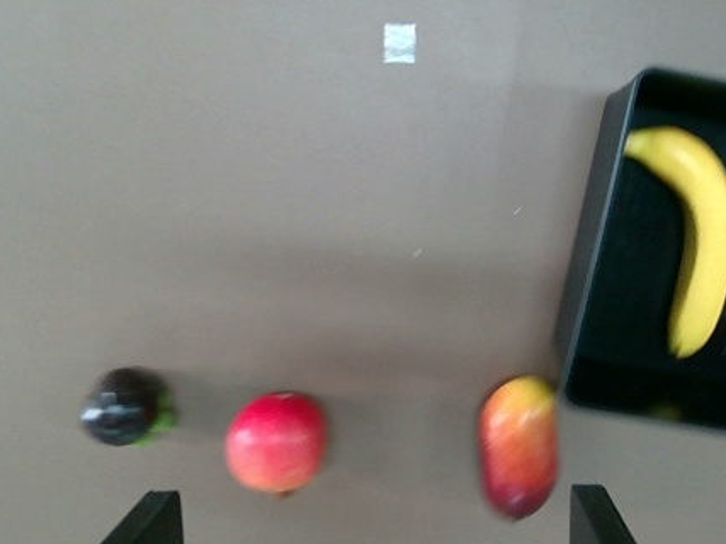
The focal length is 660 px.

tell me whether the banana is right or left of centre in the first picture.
Right
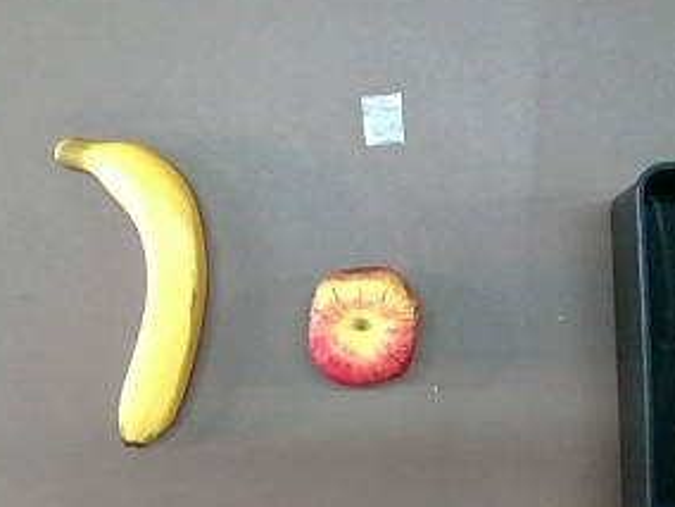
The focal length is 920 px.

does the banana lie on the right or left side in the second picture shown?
Left
